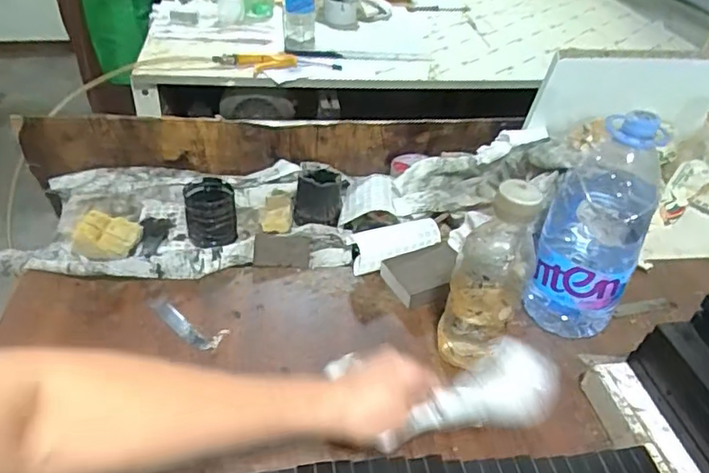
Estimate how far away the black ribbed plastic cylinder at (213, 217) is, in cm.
75.3
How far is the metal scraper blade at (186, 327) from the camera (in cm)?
63.8
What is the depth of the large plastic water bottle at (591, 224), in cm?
61.0
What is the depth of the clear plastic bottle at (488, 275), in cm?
55.7
